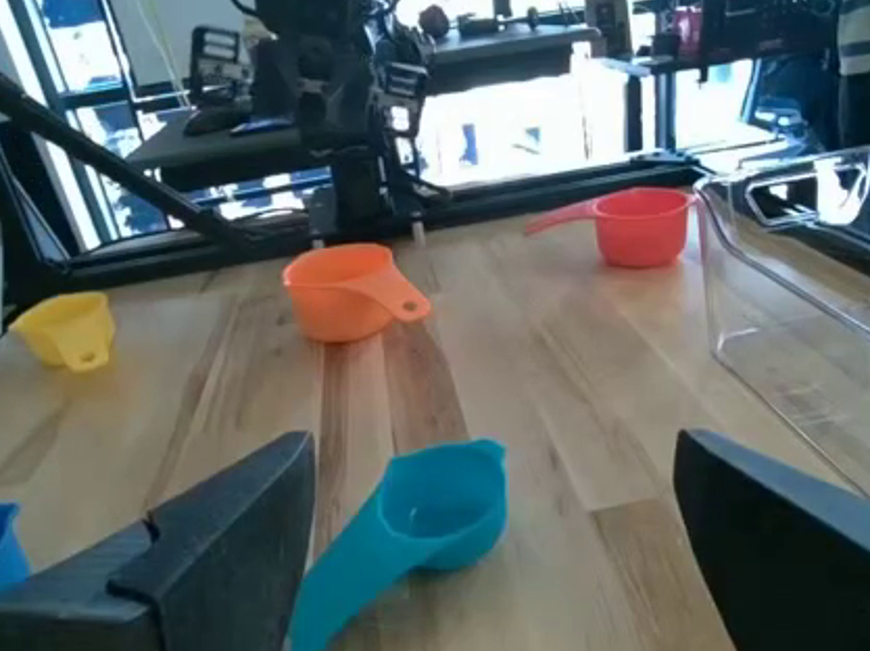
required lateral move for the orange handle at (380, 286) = left
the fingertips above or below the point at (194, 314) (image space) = below
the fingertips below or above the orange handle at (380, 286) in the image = below
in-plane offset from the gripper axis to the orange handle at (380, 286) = 5 cm to the left, then 8 cm down
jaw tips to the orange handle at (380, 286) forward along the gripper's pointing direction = 39 cm
